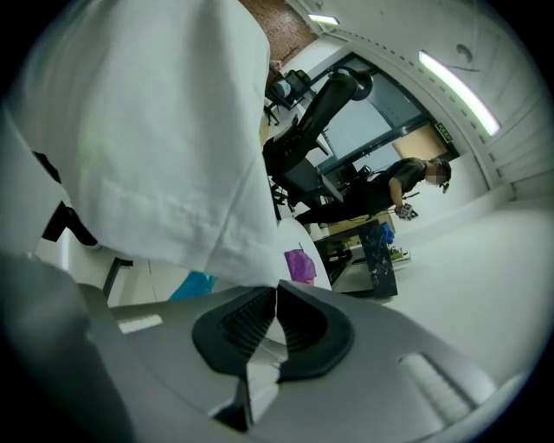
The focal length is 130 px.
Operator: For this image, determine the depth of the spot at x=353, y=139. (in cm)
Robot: 217 centimeters
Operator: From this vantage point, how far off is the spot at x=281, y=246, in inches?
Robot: 23 inches
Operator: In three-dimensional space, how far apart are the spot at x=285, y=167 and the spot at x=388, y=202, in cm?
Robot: 89 centimeters
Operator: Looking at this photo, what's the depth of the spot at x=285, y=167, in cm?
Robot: 68 centimeters
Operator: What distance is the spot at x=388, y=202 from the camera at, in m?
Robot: 0.87 meters
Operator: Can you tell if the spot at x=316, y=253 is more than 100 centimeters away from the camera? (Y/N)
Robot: N
